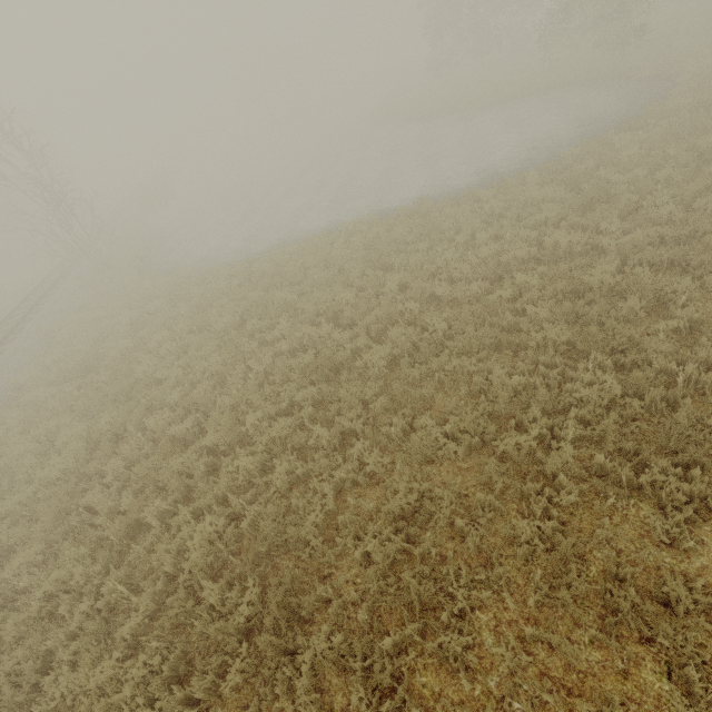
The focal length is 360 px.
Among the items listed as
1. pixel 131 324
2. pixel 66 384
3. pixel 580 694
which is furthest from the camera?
pixel 131 324

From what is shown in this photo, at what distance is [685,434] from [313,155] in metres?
32.6

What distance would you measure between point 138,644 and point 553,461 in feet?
21.3

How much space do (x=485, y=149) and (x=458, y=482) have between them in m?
17.3

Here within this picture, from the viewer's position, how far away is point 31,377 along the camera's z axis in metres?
12.6

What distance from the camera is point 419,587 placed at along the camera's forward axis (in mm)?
4145

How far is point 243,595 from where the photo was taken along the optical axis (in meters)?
5.12

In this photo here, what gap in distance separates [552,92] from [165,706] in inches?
1131

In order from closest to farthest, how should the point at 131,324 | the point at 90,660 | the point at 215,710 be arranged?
the point at 215,710, the point at 90,660, the point at 131,324

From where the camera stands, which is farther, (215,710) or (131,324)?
(131,324)

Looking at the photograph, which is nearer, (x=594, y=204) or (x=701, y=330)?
(x=701, y=330)

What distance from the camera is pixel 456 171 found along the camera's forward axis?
52.4 ft

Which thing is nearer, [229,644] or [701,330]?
[229,644]

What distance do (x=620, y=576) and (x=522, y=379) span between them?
2.99 meters

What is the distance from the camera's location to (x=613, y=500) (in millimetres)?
4641

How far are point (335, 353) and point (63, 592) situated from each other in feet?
21.5

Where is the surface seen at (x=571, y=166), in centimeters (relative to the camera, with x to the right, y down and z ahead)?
(720, -634, 1191)

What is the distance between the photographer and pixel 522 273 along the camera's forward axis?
832 centimetres

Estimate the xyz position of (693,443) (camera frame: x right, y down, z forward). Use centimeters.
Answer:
(437, 113, 461)

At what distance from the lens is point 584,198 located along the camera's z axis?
30.6 feet

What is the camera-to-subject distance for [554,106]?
18.5 meters
